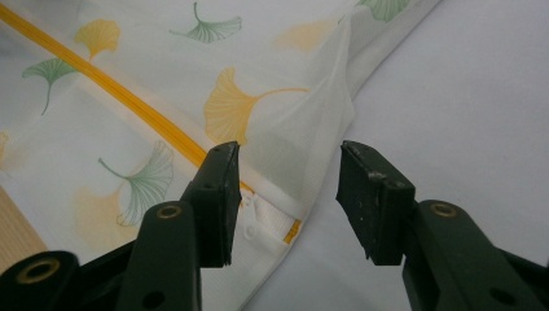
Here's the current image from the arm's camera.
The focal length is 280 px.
Seen from the camera, pixel (282, 77) lies at a depth of 0.188 metres.
From where the picture was taken, pixel (110, 127) is about 0.199 metres away.
Comparing how far pixel (372, 25) and pixel (374, 154) are from the camera, the farther is pixel (372, 25).
